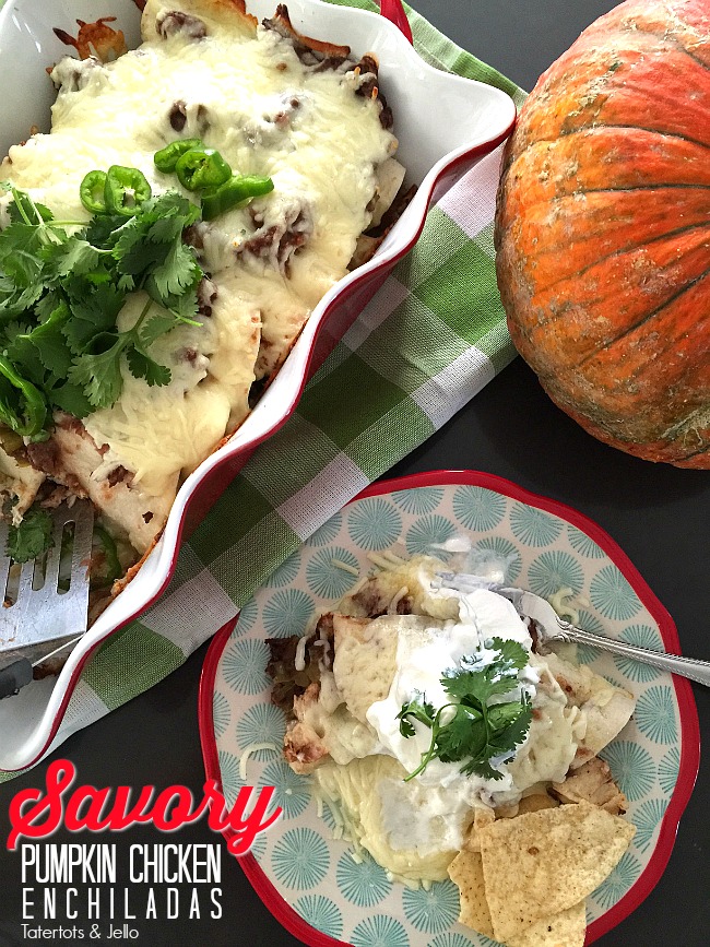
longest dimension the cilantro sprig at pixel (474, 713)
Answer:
79 mm
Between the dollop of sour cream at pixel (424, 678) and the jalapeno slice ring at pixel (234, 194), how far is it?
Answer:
232 mm
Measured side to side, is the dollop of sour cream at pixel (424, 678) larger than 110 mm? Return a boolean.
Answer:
False
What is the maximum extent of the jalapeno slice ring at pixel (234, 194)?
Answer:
32 mm
